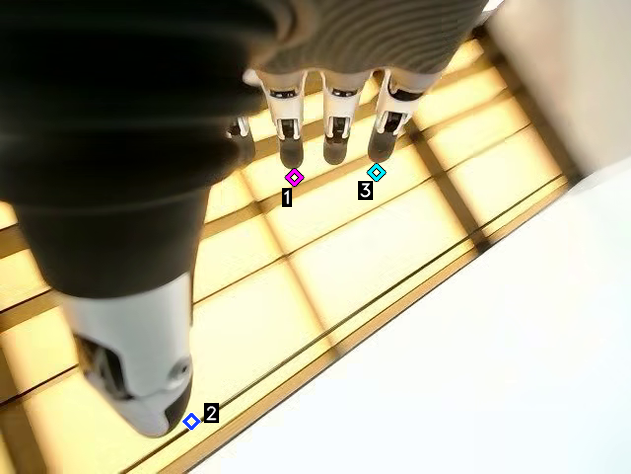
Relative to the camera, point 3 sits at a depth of 84.9 centimetres.
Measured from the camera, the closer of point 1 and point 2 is point 2.
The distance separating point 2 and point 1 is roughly 58.5 centimetres.
